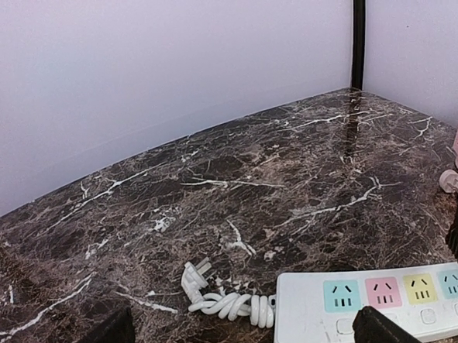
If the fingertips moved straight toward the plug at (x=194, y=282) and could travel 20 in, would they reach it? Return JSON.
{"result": true}
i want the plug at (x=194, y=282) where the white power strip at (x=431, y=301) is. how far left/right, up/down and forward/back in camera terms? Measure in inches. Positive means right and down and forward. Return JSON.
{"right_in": 9.1, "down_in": 0.4, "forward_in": -2.6}
